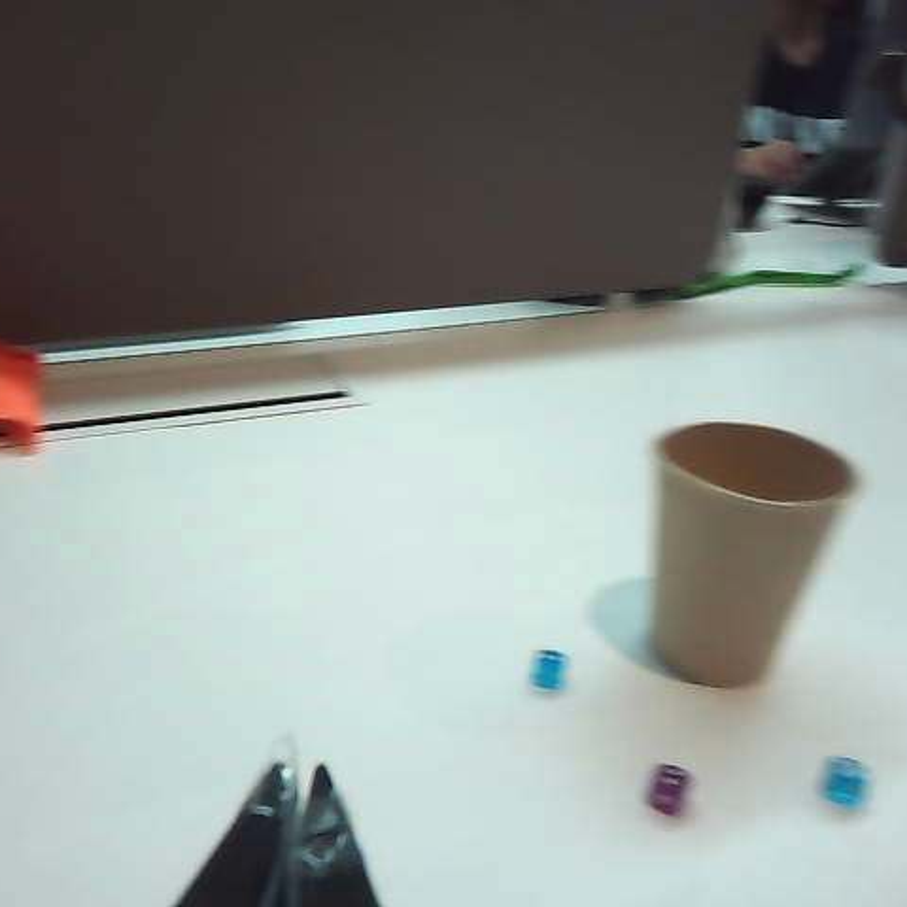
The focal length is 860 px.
Operator: Suppose the purple die located at (x=667, y=792) gets bumped leftward in the photo. Does that move it toward the centre?
Robot: yes
Operator: In the camera image, does the paper cup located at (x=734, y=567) fail to be on the gripper's right?
Robot: no
Operator: If you swept your gaze across the photo from one side edge to the other, which edge, left or right, should you start from to reach the purple die located at (x=667, y=792) as early as possible?
Robot: right
Operator: Looking at a transparency of this image from its reverse side, is the paper cup to the left or right?
Robot: left
